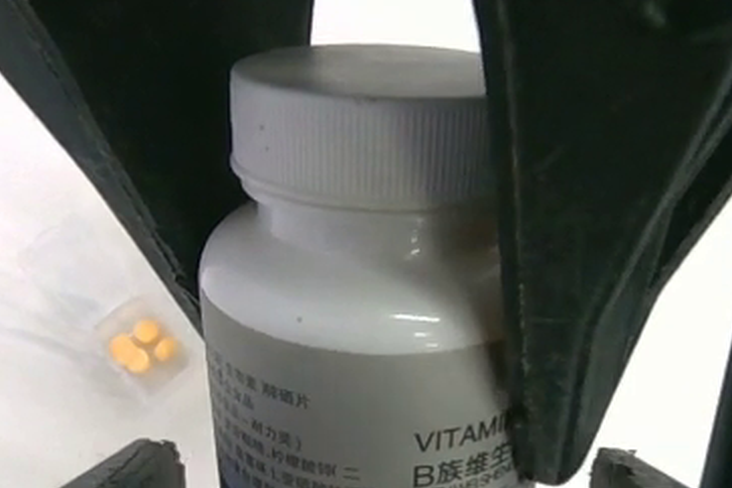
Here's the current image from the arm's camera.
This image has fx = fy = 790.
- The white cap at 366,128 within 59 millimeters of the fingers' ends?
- no
